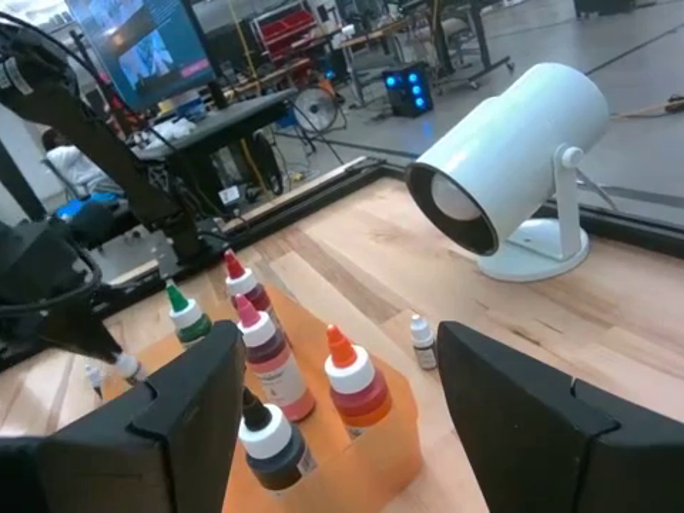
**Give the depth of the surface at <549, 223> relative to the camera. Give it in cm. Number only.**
49.5

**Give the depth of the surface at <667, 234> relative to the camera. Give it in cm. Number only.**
41.4

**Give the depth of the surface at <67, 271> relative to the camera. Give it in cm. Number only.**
31.8

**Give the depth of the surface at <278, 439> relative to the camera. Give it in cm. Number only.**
24.9

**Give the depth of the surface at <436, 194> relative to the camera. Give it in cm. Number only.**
44.7

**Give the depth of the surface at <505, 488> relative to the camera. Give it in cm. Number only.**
8.1

